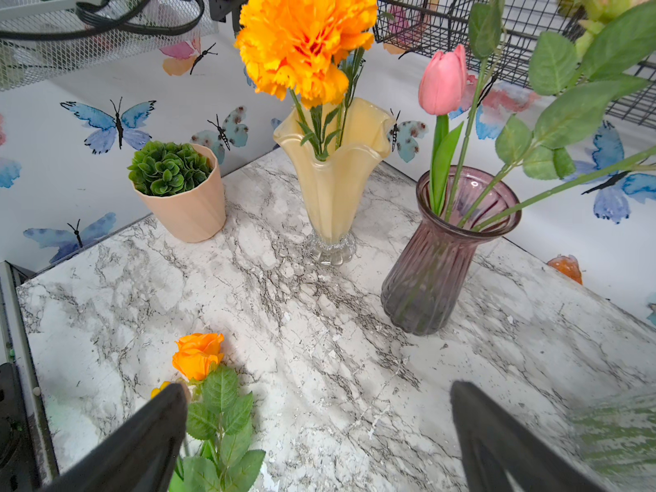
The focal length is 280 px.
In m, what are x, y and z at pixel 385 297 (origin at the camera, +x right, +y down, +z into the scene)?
(0.084, 0.070, 0.412)

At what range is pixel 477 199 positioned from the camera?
11.69 inches

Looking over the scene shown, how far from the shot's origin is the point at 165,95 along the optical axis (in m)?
0.52

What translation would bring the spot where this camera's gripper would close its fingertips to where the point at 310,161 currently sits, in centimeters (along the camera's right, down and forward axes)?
(-1.5, -14.0, 21.7)

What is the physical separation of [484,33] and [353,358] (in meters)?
0.37

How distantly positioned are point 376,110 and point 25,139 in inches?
21.20

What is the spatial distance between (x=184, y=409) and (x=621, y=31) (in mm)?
369

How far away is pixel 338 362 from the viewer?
1.276 ft

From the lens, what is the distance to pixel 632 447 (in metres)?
0.31

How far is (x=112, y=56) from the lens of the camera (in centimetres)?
31.0

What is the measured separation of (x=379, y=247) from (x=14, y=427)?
1.811 feet

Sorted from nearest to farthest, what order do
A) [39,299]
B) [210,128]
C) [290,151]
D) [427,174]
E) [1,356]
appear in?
[427,174] < [290,151] < [1,356] < [39,299] < [210,128]

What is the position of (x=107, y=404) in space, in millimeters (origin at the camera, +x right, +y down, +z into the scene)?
(-289, 193, 343)

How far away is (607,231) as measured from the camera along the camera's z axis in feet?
1.47

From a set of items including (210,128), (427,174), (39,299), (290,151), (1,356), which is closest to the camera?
(427,174)

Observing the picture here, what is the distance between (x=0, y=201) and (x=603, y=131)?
0.91 m

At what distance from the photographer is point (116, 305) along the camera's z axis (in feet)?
1.38

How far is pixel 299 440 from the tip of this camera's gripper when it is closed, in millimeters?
294

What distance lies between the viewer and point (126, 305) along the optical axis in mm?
424

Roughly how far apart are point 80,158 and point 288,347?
19.03 inches

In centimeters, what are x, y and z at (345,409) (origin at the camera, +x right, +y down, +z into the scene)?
(2.1, 19.5, 35.6)

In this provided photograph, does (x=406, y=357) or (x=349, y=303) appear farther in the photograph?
(x=349, y=303)

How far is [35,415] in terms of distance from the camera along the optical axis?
328 mm

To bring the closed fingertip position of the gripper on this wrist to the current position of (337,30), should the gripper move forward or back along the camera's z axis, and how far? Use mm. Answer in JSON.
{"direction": "forward", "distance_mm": 42}

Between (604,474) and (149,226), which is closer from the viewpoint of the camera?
(604,474)

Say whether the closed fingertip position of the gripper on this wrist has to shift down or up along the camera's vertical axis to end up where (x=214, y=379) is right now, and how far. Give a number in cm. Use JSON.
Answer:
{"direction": "down", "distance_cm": 10.6}
